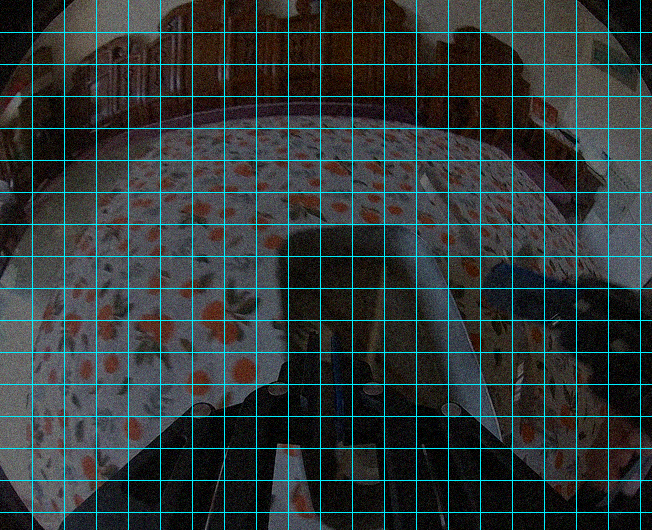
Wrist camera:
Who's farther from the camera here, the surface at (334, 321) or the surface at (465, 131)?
The surface at (465, 131).
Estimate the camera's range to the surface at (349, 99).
Maybe 0.971 meters.
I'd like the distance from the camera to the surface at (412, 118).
I'd say 0.891 meters.
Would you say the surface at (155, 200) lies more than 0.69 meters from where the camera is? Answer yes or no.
no
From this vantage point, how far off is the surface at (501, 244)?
0.290 meters from the camera.
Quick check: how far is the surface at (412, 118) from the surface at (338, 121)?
I'd say 0.627 meters.
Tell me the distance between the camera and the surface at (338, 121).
I'd say 0.499 meters.
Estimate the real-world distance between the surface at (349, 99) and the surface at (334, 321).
1.171 meters
